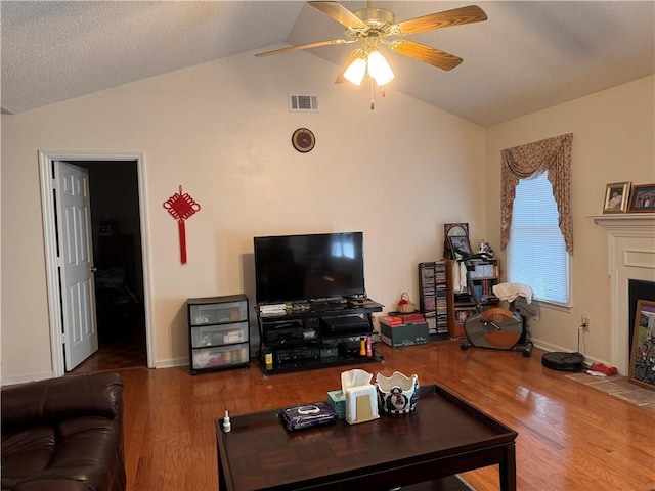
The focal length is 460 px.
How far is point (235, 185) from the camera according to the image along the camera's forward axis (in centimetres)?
466

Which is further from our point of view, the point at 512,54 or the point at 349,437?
the point at 512,54

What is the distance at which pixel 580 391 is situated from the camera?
140 inches

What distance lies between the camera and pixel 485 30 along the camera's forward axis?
3611mm

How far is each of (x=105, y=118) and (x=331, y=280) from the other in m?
2.60

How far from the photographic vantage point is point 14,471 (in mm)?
1744

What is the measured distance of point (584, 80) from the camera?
3.90m

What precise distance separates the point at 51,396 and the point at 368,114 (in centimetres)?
403

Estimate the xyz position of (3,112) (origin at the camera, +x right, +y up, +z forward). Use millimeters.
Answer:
(-2800, 1154, 4016)

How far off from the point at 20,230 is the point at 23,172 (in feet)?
1.69

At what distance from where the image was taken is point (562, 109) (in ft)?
14.4

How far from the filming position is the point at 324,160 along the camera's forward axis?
4941mm

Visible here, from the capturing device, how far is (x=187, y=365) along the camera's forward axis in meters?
4.55

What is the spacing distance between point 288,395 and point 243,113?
108 inches

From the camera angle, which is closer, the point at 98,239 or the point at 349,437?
the point at 349,437

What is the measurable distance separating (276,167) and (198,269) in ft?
4.28

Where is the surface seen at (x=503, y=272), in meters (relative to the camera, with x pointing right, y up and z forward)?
(2.02, -0.31, 5.34)

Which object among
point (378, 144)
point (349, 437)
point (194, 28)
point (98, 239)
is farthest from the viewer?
point (98, 239)

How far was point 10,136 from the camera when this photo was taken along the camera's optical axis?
4066 millimetres

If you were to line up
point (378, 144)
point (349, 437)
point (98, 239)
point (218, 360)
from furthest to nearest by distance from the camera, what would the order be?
1. point (98, 239)
2. point (378, 144)
3. point (218, 360)
4. point (349, 437)

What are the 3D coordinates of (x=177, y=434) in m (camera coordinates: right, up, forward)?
(-0.99, -1.24, 3.06)

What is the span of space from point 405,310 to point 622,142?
257 centimetres

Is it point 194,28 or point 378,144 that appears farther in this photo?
point 378,144
